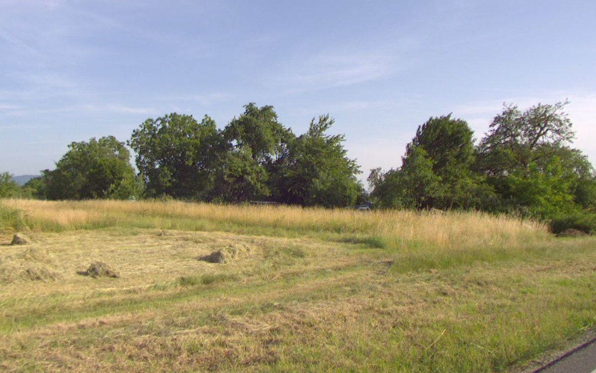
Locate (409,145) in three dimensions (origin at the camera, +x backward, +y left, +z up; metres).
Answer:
(-43.41, -8.91, 3.23)

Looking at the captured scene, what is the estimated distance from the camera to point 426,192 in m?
39.7

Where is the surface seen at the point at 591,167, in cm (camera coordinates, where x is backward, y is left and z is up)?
(-6256, -3262, 191)

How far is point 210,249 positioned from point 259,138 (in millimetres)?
43612

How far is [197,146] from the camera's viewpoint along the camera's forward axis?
60.2m

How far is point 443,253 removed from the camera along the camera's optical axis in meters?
15.7

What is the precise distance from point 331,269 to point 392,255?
9.72 ft

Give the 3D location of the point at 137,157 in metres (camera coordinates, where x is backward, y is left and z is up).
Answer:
(-63.59, 20.81, 3.62)

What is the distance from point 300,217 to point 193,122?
39498mm

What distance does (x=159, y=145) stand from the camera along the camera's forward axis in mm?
66890

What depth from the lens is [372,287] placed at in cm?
1096

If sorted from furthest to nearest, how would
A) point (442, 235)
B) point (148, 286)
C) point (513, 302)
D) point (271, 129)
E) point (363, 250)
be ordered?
point (271, 129), point (442, 235), point (363, 250), point (148, 286), point (513, 302)

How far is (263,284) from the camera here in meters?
11.6

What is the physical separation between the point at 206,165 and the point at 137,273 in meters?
51.4

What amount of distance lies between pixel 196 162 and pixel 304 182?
78.8 feet

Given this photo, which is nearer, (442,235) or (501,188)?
(442,235)

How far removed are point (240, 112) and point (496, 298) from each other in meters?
56.6

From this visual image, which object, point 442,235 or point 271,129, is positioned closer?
point 442,235

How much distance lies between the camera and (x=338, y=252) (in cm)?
1646

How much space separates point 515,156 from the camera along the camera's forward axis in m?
47.1

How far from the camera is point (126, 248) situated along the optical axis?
54.4 feet

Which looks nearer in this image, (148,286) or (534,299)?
(534,299)

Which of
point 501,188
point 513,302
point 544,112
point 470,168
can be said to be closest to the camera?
point 513,302
